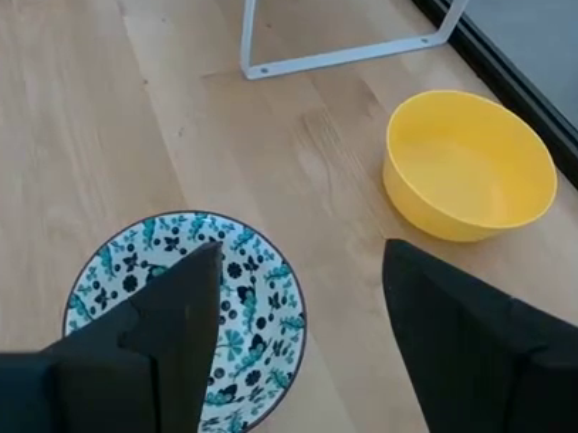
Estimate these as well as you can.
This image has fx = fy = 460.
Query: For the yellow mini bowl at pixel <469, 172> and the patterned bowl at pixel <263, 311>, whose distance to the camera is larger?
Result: yellow mini bowl
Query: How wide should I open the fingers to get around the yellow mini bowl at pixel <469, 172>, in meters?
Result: 0.119
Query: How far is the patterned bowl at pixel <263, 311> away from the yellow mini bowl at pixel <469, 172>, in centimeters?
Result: 20.8
